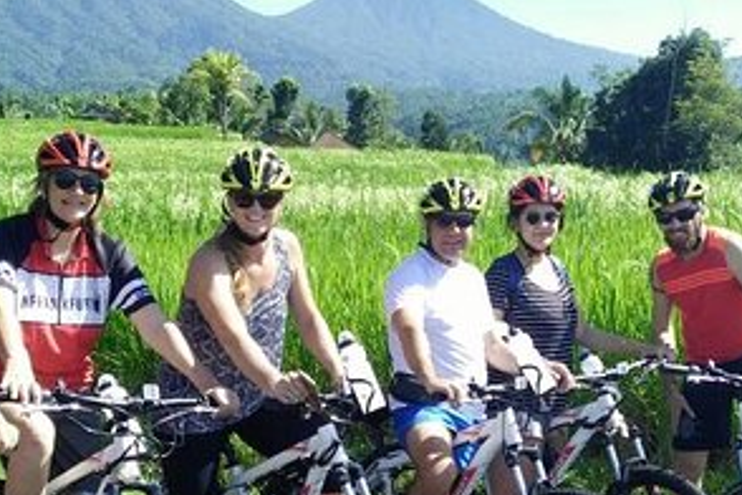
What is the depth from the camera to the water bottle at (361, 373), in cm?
491.4
